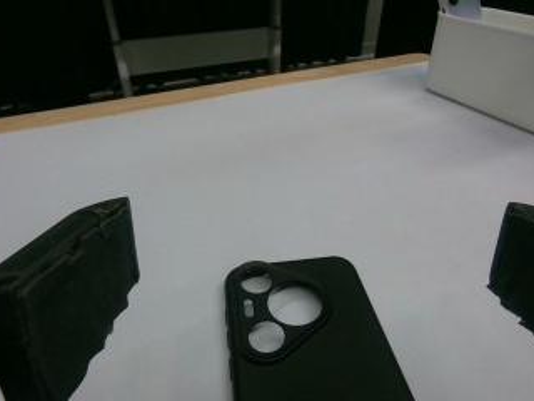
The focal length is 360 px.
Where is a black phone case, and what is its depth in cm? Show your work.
Pixel: (332, 363)
Opposite edges: (229, 329), (381, 329)
Apparent span = 381 − 229 = 152 px
True span ≈ 7.5 cm
Distance from the camera = focal length × true span / apparent span = 360 × 7.5 / 152 = 17.8 cm
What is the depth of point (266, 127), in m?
0.383
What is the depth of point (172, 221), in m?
0.258
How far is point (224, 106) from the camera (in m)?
0.426
